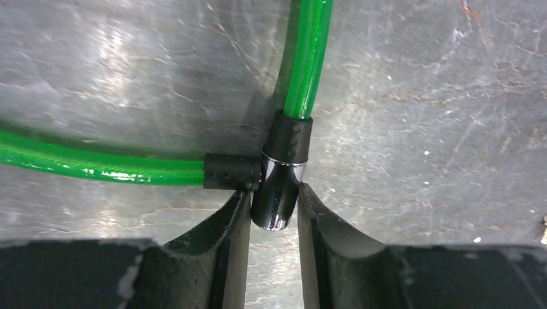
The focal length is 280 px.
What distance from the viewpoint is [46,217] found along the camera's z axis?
0.424 ft

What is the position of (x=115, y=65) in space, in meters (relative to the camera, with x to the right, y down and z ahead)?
(-0.062, -0.034, 0.105)

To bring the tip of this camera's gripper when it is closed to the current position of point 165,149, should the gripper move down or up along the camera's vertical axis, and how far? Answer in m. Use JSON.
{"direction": "up", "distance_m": 0.021}

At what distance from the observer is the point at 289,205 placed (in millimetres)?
139

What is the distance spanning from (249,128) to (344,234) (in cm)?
7.1

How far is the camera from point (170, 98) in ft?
0.383

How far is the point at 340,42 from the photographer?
0.123m

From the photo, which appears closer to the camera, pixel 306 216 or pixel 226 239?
pixel 226 239

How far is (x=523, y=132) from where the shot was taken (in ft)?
0.616

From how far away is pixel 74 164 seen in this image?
0.365ft

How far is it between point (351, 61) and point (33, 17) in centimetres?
12.1

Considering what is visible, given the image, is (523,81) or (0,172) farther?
(523,81)

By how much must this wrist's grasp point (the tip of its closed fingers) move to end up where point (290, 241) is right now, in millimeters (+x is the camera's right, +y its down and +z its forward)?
(10, 38, 33)

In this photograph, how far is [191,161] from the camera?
12.9cm

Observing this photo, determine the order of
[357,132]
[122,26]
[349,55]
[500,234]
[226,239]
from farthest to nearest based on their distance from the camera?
[500,234] > [357,132] > [349,55] > [122,26] > [226,239]

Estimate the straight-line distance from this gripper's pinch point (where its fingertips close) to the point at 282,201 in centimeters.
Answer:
1.5

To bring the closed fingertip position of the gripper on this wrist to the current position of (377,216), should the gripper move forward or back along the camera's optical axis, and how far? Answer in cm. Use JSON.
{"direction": "forward", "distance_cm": 4.3}

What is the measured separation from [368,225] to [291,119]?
114 millimetres

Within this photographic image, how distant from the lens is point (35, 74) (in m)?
0.100

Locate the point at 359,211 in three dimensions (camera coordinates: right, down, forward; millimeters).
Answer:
(54, 37, 184)

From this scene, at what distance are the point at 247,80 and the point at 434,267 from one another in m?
0.105

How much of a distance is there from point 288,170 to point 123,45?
8.2cm

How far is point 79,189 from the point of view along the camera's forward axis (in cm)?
12.6

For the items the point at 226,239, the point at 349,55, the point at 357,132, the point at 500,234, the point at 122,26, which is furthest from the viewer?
the point at 500,234

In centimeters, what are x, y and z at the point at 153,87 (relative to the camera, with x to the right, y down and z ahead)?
(-5.1, -2.8, 11.2)

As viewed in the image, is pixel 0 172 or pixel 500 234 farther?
pixel 500 234

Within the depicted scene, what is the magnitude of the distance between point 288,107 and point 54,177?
0.349 ft
